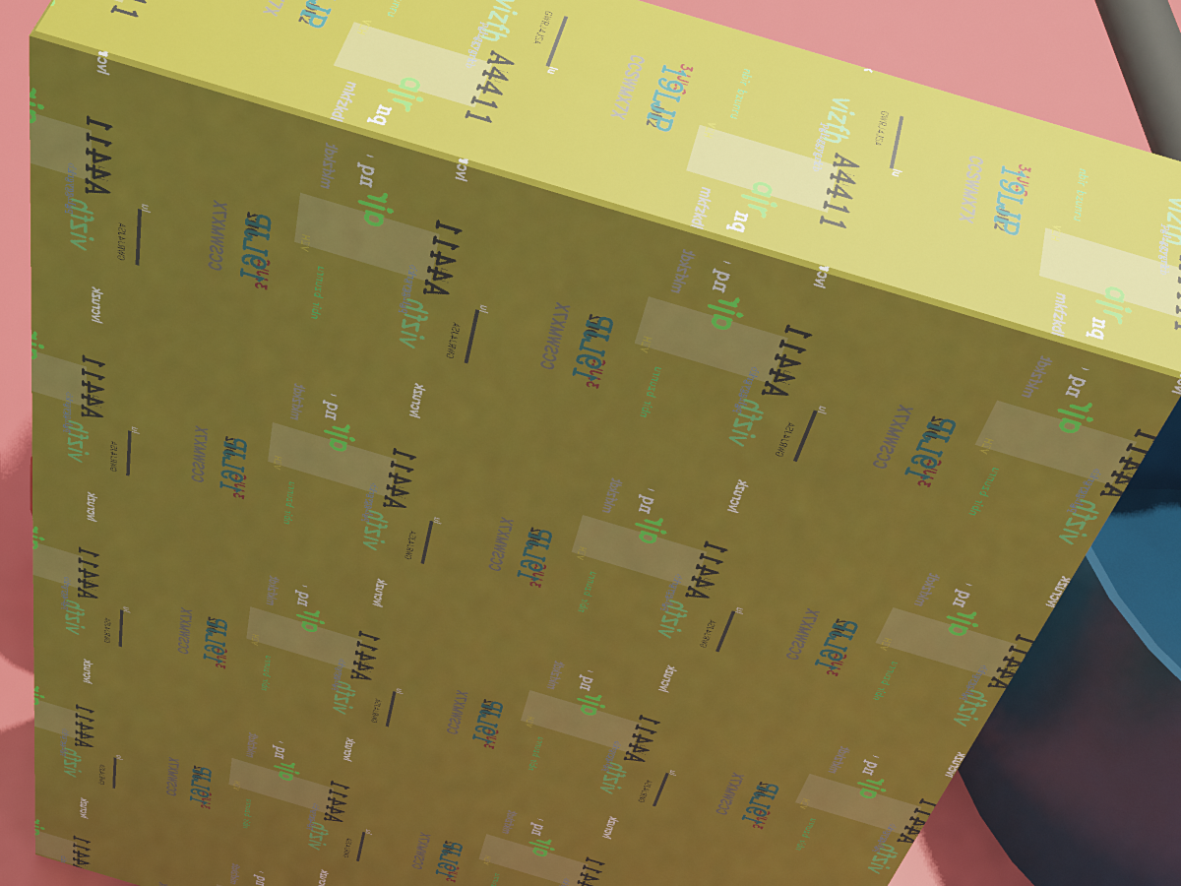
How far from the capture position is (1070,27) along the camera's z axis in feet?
3.04

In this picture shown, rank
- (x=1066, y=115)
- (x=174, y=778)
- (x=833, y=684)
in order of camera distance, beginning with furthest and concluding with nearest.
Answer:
(x=1066, y=115) > (x=174, y=778) > (x=833, y=684)

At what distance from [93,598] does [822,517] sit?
6.95 inches

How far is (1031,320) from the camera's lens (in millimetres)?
388

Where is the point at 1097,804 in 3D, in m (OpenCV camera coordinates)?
(0.140, 0.100, 0.621)

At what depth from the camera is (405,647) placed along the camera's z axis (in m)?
0.50

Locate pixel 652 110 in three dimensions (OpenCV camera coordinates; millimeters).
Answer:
(11, -60, 404)

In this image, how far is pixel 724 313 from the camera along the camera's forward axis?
1.311ft

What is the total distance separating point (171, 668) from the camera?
0.53 metres

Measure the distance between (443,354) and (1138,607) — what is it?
14.82 inches

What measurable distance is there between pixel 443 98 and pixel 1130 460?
0.14 metres

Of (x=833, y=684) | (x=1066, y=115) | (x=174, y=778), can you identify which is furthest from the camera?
(x=1066, y=115)

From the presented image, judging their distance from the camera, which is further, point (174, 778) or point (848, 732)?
point (174, 778)

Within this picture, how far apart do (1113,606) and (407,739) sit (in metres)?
0.19

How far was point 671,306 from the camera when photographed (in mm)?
401

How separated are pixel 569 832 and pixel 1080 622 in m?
0.16

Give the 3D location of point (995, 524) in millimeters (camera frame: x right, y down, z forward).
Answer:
(77, 15, 425)

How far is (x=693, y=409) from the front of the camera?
0.42 meters

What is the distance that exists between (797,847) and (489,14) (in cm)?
21.5

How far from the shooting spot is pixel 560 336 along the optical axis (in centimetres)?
41.3

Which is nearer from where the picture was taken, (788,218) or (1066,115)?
(788,218)

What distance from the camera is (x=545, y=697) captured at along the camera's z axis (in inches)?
19.69
